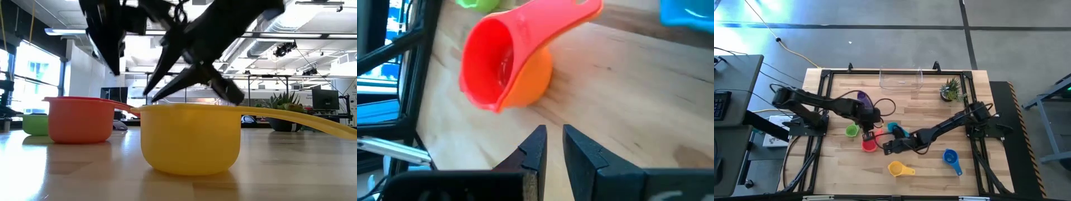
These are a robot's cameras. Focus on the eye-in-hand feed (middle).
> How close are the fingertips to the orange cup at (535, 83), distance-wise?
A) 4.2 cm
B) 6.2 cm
B)
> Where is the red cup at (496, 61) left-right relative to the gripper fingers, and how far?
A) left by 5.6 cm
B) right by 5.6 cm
A)
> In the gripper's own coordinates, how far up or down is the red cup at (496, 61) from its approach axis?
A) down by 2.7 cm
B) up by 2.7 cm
B)
